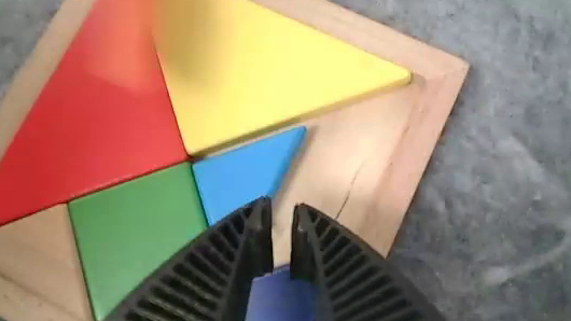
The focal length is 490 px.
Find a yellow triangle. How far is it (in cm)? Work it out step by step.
Position in the image: (254, 64)
Endpoints: (233, 145), (288, 18)
Apparent size = √((288 - 233)² + (145 - 18)²) = 138 px
Actual size ≈ 4.4 cm
Distance from the camera = focal length × actual size / apparent size = 490 × 4.4 / 138 = 15.6 cm
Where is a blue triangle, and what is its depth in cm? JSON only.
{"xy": [237, 177], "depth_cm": 14.4}
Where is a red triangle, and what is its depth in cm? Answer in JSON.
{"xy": [93, 140], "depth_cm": 15.3}
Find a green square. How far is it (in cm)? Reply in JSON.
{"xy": [136, 225], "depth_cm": 14.4}
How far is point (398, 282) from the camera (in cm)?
9.8
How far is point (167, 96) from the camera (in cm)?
15.3
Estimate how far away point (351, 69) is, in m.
0.149
